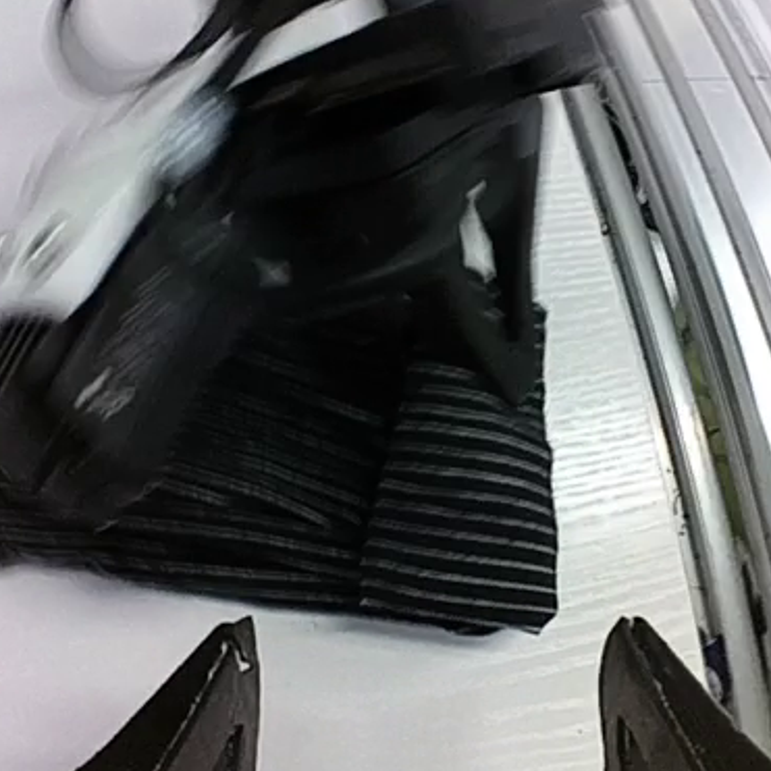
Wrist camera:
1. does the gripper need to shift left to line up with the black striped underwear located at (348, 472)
Yes.
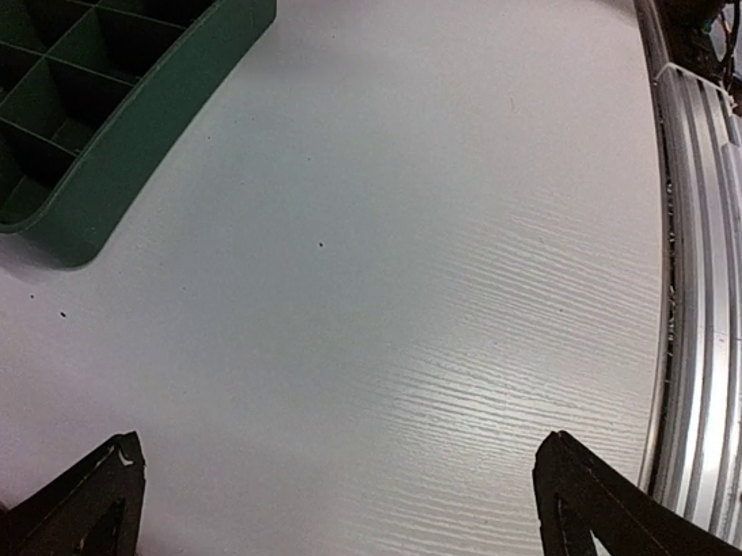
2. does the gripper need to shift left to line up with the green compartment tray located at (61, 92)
Yes.
